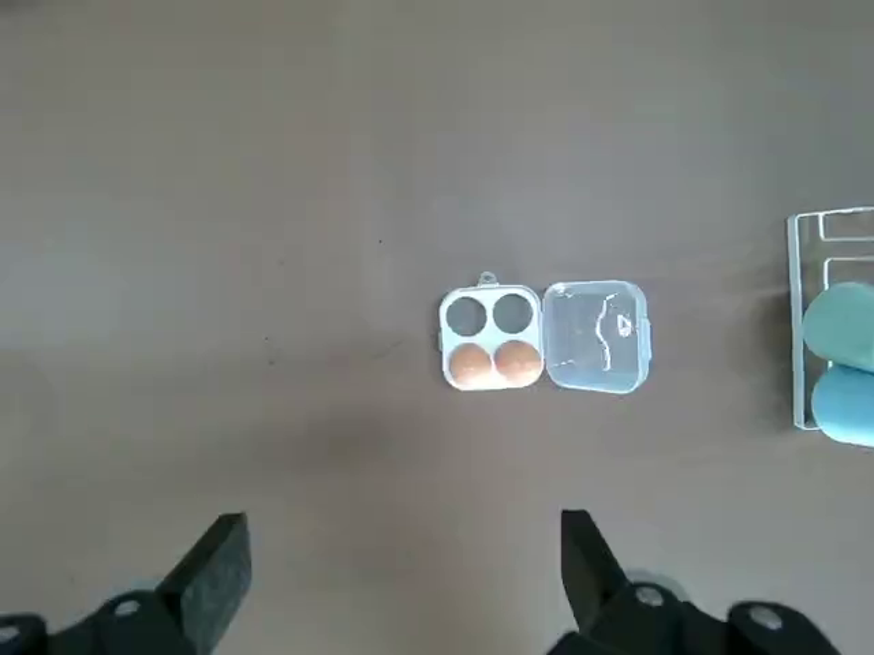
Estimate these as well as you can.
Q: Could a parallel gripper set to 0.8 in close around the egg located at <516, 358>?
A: nope
